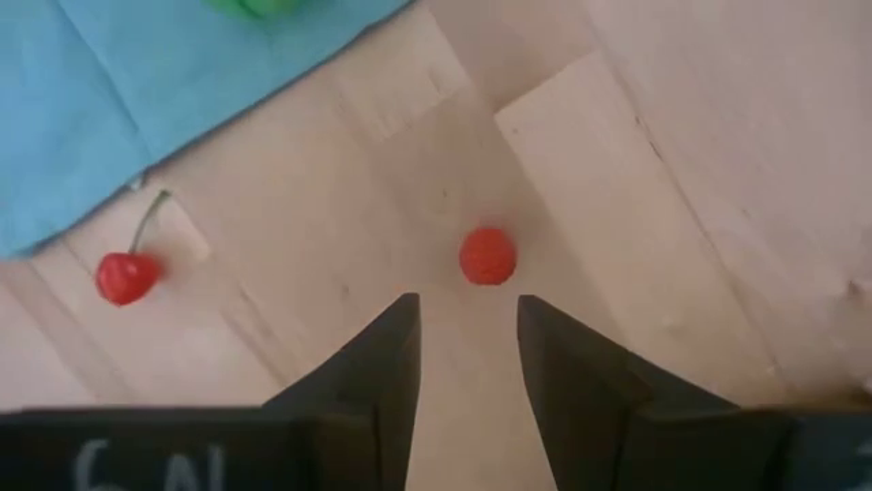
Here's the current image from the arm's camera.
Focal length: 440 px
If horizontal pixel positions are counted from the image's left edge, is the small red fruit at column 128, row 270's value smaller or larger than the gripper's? Smaller
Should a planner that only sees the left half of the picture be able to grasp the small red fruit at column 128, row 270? Yes
